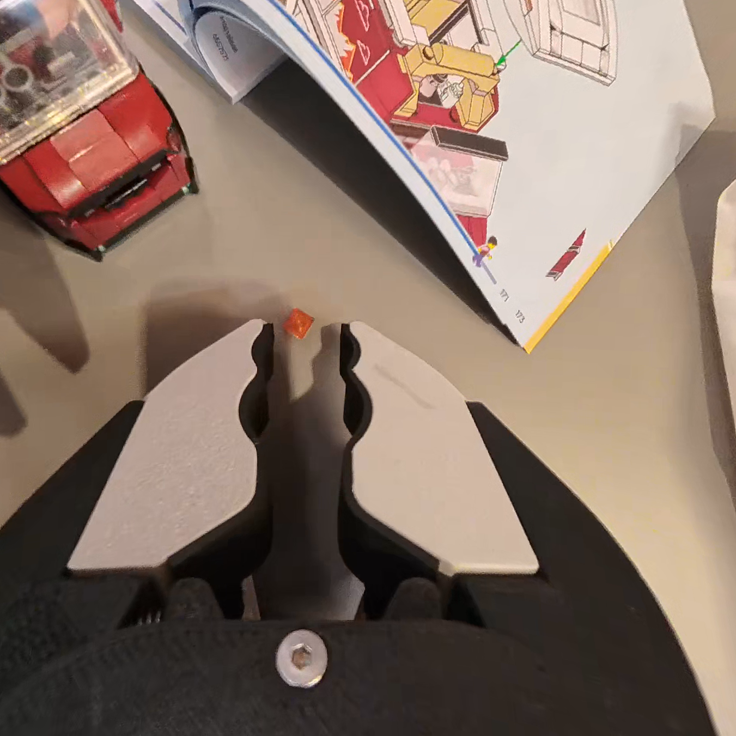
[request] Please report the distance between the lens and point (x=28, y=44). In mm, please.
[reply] 96 mm.
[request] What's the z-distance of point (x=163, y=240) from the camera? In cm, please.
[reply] 14.4 cm.
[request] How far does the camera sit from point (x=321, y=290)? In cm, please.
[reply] 15.3 cm.
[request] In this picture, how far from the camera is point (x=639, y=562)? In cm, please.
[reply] 16.3 cm.
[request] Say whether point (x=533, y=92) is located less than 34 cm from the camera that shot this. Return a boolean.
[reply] True
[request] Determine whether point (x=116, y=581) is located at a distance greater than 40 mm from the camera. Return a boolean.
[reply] True
